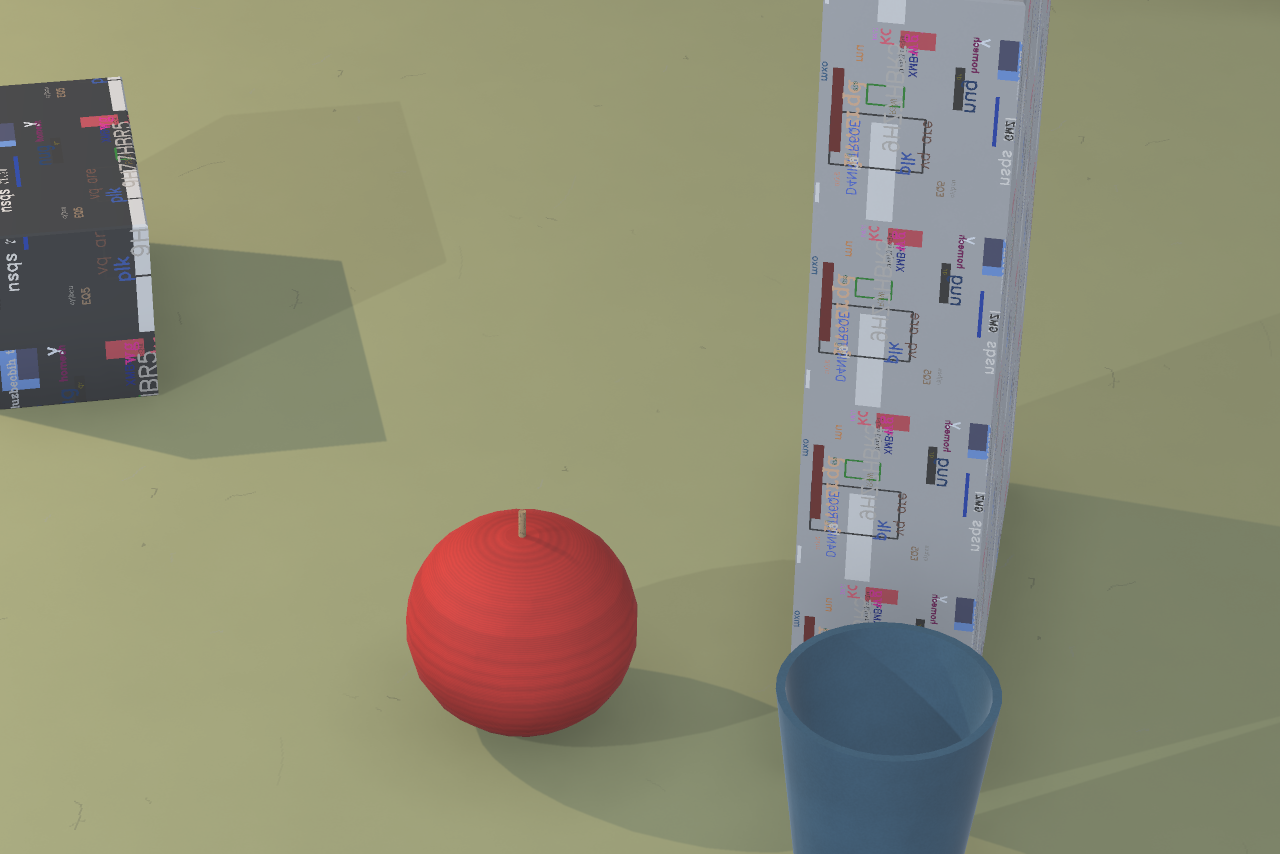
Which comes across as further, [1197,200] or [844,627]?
[1197,200]

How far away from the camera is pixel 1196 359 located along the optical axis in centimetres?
156.7

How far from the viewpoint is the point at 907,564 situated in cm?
128.4

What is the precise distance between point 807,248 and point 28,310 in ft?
1.102

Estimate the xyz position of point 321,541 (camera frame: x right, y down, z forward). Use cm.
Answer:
(-11.9, 4.3, 145.3)

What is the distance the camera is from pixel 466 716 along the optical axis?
4.383ft

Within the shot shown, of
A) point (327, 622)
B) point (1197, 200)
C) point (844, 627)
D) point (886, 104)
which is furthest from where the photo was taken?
point (1197, 200)

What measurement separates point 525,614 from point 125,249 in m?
0.273

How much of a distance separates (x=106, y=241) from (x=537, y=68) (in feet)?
1.069

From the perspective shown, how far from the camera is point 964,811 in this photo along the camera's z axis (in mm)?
1242

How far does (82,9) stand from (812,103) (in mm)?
344

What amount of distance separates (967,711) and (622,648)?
0.134m

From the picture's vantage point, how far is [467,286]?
1603 millimetres

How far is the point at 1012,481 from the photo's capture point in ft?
4.901

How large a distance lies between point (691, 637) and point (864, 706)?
0.140 metres

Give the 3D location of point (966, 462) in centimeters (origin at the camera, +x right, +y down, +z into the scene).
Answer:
(10.6, 1.1, 125.8)

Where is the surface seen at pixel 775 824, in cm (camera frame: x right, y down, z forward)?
(4.6, 13.5, 132.2)

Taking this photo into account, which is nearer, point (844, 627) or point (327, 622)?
point (844, 627)

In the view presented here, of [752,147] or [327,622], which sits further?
[752,147]

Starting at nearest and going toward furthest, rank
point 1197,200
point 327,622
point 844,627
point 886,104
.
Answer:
point 886,104 < point 844,627 < point 327,622 < point 1197,200

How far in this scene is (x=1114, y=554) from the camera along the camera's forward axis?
145.5 cm

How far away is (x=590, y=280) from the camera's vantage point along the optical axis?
160.9 cm

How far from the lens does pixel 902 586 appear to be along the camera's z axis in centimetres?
129.0
